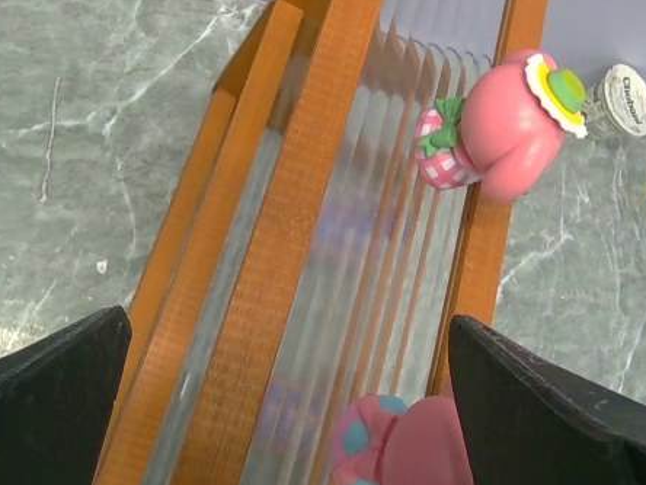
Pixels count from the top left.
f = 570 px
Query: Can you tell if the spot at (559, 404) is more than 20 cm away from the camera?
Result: nope
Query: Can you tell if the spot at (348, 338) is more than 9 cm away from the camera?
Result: yep
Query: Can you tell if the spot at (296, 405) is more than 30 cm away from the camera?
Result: nope
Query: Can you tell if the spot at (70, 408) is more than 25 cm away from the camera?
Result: nope
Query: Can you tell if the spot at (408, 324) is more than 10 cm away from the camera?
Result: yep
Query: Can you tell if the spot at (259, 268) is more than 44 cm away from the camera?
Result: nope
